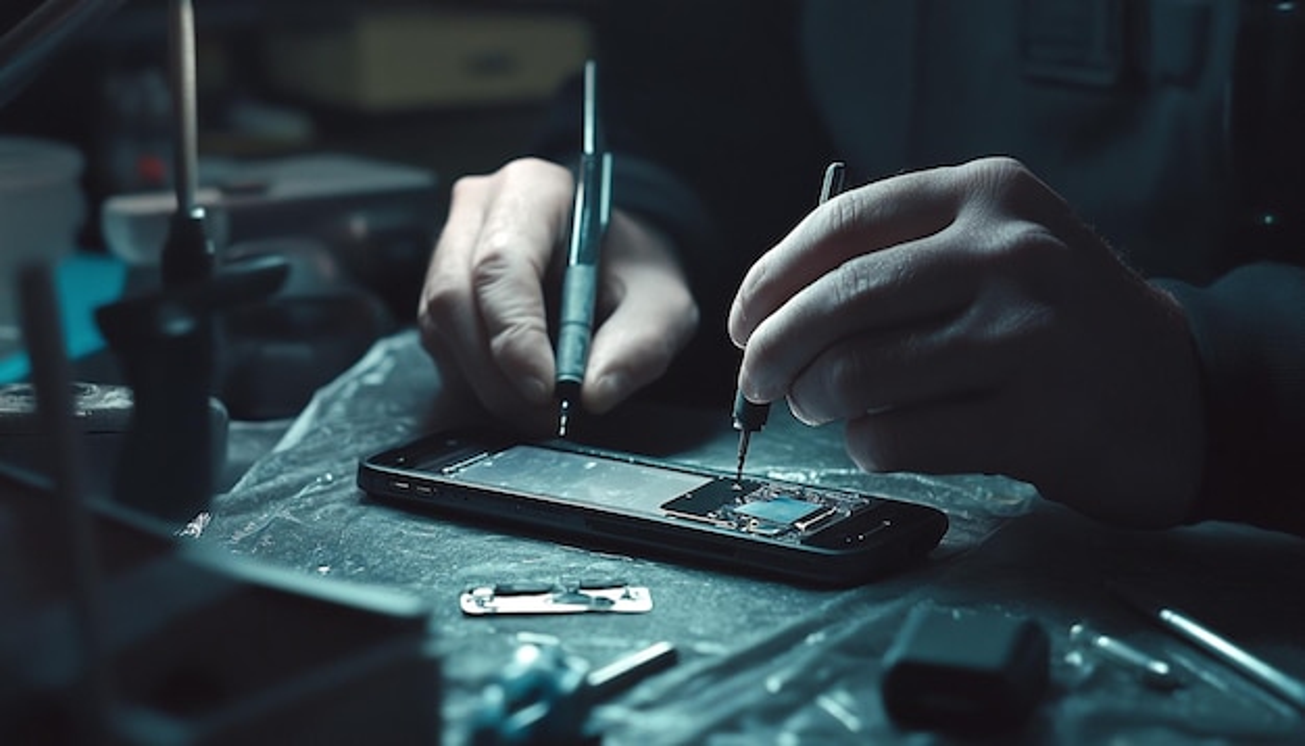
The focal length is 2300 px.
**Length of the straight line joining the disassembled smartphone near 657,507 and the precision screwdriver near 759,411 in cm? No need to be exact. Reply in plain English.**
Around 4 cm.

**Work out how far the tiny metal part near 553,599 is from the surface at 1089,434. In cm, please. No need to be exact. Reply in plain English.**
Somewhere around 13 cm.

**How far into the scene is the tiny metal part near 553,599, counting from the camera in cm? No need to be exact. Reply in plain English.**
49 cm from the camera.

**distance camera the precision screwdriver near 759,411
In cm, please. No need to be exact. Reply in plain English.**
The camera is 56 cm from the precision screwdriver near 759,411.

